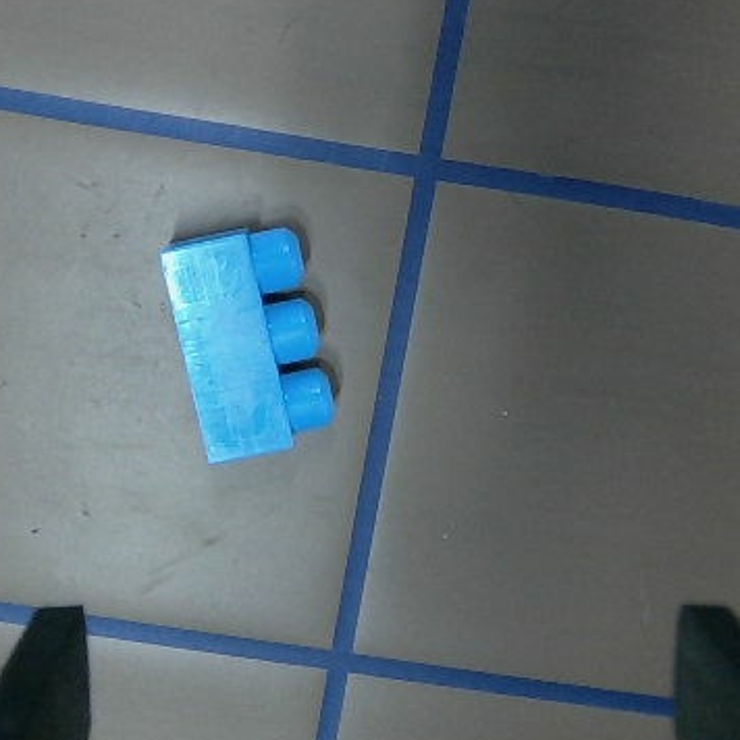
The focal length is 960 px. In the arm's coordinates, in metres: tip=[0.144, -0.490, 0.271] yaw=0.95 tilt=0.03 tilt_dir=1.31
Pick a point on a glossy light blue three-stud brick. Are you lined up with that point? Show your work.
Glossy light blue three-stud brick: pixel (235, 335)
Going straight down, the gripper lands at: (327, 339)
Gap right in the image ≈ -0.039 m
Gap up in the image ≈ 0.009 m
Image right, in the arm's axes = (cos(yaw), sin(yaw)) = (cos(0.95), sin(0.95)) = (0.582, 0.813)
Image up, in the arm's axes = (-sin(yaw), cos(yaw)) = (-0.813, 0.582)
Move = gap right * image right + gap up * image up = -0.039 * (0.582, 0.813) + 0.009 * (-0.813, 0.582) = (-0.030, -0.026) m
Target = tip + move = (0.144, -0.490) + (-0.030, -0.026) = (0.114, -0.516) m
Length of the move = sqrt((-0.030)^2 + (-0.026)^2) = 0.040 m
Lined up (within 0.02 m)? 0.040 >= 0.02, so no
